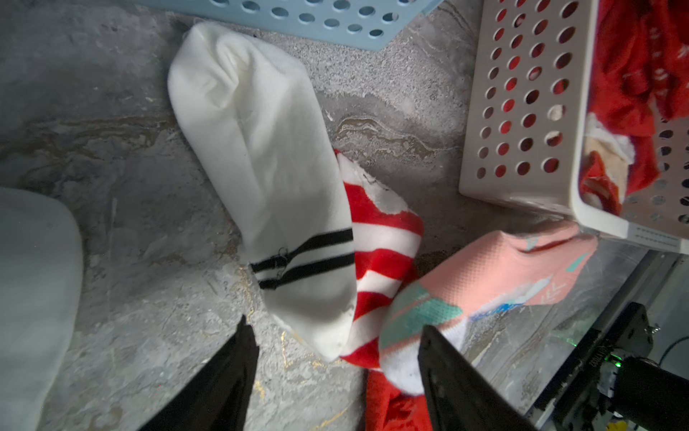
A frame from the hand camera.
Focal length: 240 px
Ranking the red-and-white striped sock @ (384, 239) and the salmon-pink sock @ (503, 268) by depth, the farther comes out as the red-and-white striped sock.
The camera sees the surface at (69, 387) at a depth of 12 centimeters.
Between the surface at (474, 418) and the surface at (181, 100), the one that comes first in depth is the surface at (474, 418).
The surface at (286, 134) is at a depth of 13 centimeters.
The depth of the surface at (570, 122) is 13 centimeters.
